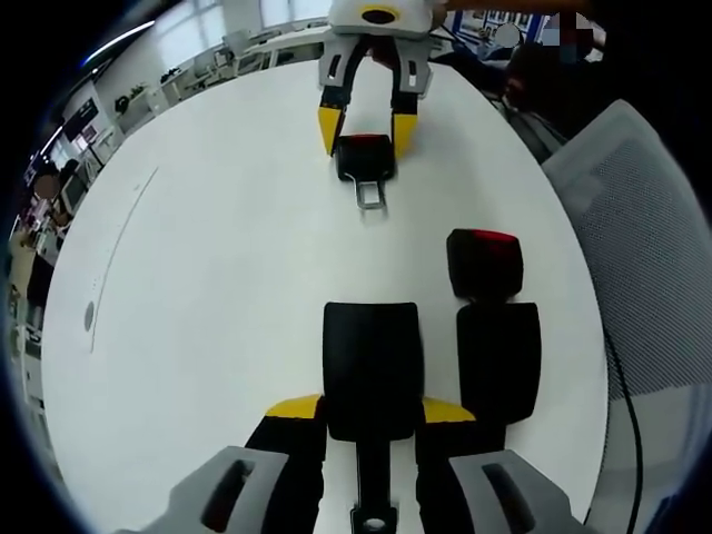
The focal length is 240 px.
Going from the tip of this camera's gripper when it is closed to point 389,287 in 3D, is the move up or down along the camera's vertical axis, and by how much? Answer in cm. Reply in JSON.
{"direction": "up", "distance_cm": 5.5}

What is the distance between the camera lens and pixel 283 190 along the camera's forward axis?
0.629 ft

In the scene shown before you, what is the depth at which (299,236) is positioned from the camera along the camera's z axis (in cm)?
17.4

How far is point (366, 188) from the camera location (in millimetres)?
189

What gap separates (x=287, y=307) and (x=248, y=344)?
38 millimetres

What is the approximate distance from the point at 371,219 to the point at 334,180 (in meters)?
0.055

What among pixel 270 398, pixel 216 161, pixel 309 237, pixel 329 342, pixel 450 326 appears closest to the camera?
pixel 329 342

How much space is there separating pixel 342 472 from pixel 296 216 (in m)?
0.192

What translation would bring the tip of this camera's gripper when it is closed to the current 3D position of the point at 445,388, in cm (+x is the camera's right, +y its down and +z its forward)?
(4.8, 1.1, 2.1)

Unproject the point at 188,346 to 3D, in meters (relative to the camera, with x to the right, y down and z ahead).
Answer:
(-0.137, 0.049, 0.140)

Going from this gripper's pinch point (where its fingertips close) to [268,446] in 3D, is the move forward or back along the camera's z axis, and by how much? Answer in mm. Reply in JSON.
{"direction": "back", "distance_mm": 55}

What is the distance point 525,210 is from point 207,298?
0.304 m

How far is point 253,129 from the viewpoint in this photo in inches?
9.25

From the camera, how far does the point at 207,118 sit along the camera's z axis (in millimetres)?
266

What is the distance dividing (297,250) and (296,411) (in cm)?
11.6

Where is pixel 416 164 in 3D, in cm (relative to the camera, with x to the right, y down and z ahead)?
(5.0, -11.7, 20.7)

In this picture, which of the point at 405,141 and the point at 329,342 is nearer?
the point at 329,342

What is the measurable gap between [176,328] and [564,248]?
0.373 meters

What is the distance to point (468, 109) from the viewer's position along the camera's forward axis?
0.883 feet

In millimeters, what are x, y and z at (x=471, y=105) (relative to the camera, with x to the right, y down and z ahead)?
(174, -294, 278)

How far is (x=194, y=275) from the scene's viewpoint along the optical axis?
0.161 meters

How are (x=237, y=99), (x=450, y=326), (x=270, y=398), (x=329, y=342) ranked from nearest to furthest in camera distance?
(x=329, y=342), (x=270, y=398), (x=450, y=326), (x=237, y=99)

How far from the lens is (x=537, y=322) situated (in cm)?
12.1

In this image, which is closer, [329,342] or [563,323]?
[329,342]

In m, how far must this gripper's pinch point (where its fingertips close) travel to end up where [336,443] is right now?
0.048

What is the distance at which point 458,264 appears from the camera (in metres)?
0.143

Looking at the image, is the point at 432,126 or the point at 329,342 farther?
the point at 432,126
